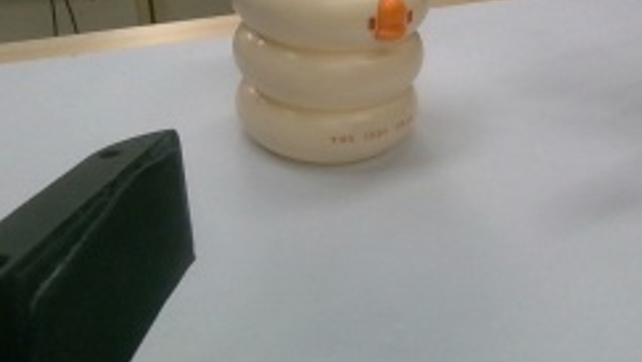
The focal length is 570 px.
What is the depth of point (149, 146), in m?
0.075
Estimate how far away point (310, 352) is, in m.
0.202
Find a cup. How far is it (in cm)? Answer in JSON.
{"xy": [326, 43], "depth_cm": 26.6}
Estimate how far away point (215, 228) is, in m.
0.254
